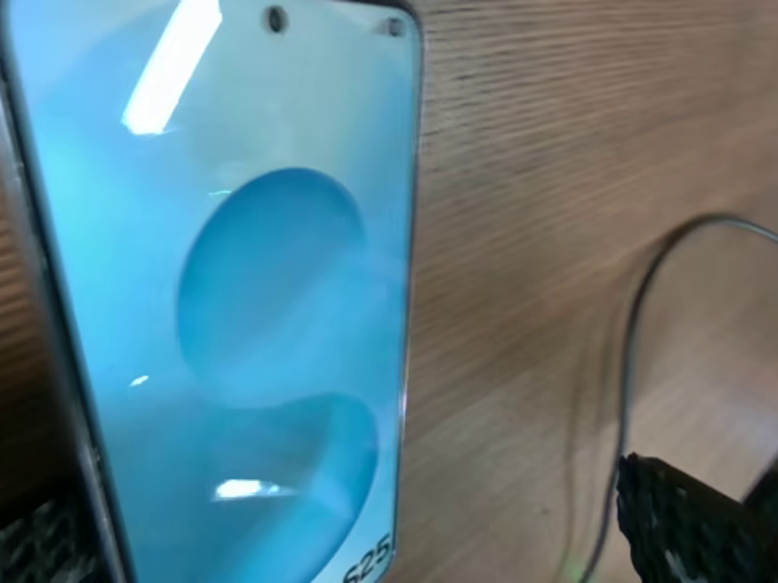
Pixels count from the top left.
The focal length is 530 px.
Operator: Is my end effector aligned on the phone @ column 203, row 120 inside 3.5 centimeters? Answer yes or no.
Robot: no
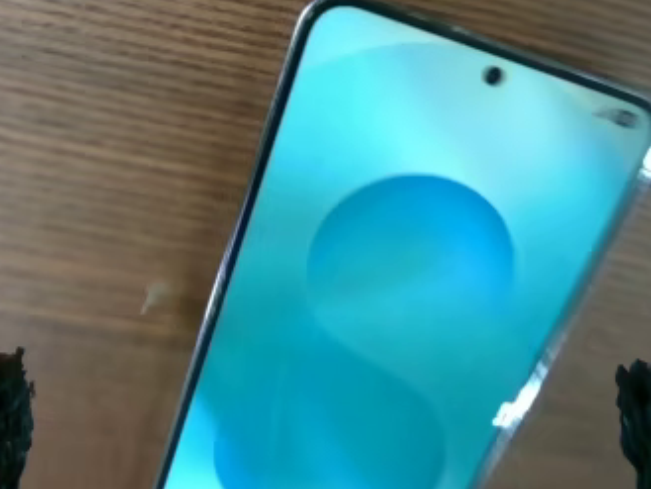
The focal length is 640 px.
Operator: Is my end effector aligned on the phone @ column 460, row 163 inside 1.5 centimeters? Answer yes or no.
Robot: no
